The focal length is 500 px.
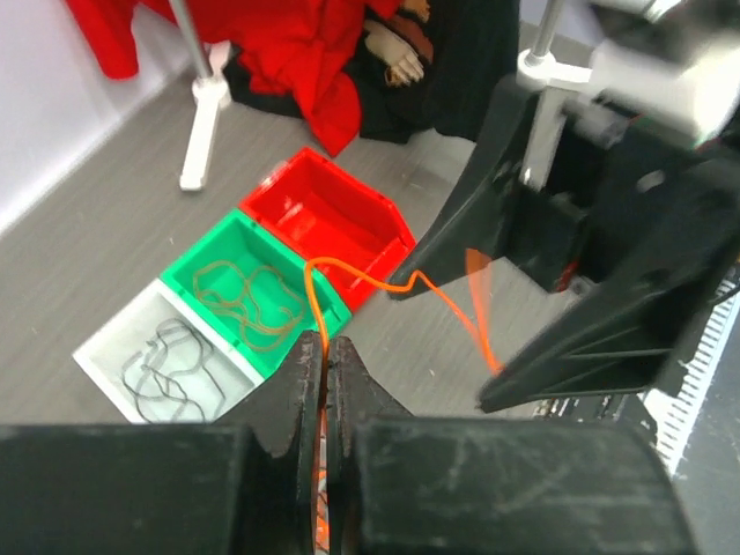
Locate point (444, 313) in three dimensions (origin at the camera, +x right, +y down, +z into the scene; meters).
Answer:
(0.088, 0.044, 0.608)

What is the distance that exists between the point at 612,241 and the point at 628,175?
3.3 cm

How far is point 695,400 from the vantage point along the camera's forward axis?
22.14 inches

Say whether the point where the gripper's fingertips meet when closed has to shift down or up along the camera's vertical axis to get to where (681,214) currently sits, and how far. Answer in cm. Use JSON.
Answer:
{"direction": "up", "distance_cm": 4.1}

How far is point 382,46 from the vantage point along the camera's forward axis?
738 millimetres

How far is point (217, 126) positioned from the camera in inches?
29.06

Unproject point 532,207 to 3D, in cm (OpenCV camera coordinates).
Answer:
(8.2, -3.6, 26.2)

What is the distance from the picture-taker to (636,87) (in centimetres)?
20.9

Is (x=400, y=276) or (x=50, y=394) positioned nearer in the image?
(x=400, y=276)

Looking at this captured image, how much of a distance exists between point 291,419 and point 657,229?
16.7 centimetres

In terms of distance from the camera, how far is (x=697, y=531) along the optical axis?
1.658ft

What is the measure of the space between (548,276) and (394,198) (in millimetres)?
429

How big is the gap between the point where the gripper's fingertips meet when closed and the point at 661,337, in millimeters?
148

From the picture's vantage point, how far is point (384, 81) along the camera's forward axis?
0.730 m

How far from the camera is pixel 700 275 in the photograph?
0.635ft

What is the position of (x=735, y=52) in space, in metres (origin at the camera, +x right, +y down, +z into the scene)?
(0.127, -0.078, 0.184)

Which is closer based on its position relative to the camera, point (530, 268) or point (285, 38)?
point (530, 268)

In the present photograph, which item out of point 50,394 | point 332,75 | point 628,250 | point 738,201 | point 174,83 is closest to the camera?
point 738,201

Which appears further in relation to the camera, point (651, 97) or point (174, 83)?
point (174, 83)

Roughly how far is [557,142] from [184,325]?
47.8cm

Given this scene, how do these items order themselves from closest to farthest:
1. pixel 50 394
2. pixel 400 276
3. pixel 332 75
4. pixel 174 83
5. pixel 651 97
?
pixel 651 97 < pixel 400 276 < pixel 50 394 < pixel 332 75 < pixel 174 83

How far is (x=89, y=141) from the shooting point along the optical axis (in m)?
0.719

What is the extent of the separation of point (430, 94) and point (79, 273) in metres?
0.493

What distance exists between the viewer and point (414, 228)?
0.659m

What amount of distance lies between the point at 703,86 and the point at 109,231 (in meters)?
0.666

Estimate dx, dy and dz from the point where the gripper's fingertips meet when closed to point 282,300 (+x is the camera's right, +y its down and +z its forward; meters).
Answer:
(-0.093, 0.009, 0.461)

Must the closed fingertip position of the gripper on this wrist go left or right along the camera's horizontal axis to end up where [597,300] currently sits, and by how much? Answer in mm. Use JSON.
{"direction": "right", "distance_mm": 102}
